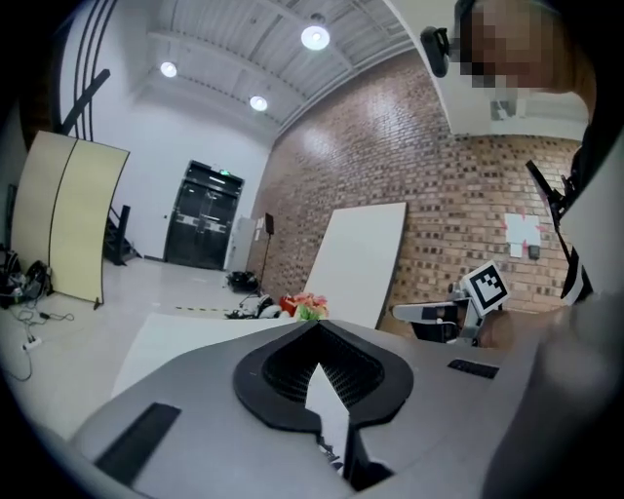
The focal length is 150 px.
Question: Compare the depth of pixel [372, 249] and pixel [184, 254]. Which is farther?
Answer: pixel [184, 254]

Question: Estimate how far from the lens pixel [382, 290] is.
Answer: 104 centimeters

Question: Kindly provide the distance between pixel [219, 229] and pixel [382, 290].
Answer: 510 centimeters

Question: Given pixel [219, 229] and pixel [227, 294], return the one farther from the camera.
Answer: pixel [219, 229]

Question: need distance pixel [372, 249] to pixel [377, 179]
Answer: 85 centimeters

